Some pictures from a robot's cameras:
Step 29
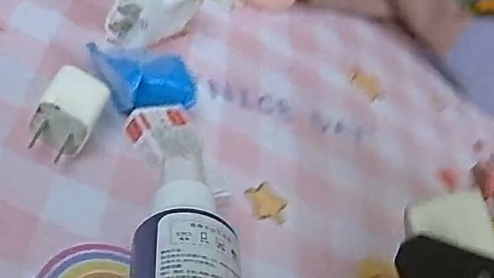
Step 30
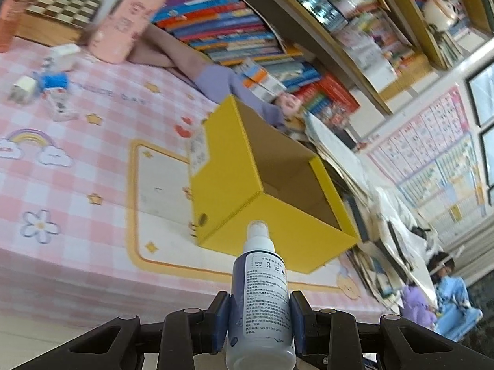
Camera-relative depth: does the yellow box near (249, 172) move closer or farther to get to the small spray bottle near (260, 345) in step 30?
closer

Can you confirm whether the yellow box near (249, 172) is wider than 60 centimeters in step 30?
No.

